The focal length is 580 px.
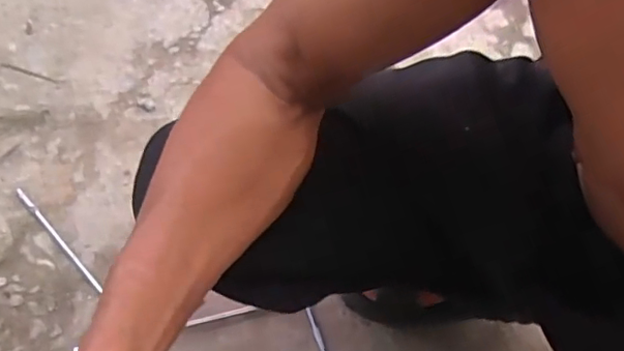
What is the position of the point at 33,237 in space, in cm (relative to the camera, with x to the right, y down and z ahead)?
(-37.7, 8.5, 74.9)

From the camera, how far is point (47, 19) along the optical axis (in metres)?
0.992

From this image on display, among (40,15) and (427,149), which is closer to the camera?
(427,149)

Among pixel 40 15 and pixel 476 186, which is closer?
pixel 476 186

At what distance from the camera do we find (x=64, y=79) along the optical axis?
3.013ft

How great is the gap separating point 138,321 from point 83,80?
695 millimetres

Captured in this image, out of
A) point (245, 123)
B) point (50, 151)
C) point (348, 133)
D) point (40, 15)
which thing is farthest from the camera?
point (40, 15)

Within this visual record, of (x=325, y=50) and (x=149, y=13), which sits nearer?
(x=325, y=50)

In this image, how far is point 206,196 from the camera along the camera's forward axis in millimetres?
355

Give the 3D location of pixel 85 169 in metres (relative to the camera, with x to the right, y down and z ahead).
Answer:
(-0.328, -0.009, 0.809)

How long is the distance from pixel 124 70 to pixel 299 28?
67.8 centimetres

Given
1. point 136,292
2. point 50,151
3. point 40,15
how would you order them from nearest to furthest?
point 136,292 → point 50,151 → point 40,15

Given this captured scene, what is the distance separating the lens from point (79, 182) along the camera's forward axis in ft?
2.614

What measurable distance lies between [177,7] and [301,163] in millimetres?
769

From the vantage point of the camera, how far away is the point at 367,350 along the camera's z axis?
0.721 m

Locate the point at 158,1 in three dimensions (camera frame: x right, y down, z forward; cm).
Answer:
(-28.4, -32.3, 105.4)

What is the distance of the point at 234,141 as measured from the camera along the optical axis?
36.2 centimetres

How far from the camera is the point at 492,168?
0.484 meters

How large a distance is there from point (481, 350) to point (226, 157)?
49.5 centimetres

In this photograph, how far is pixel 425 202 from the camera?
49.4cm

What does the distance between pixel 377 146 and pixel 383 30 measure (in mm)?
156

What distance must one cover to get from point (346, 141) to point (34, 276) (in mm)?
493

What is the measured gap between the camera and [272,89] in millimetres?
367
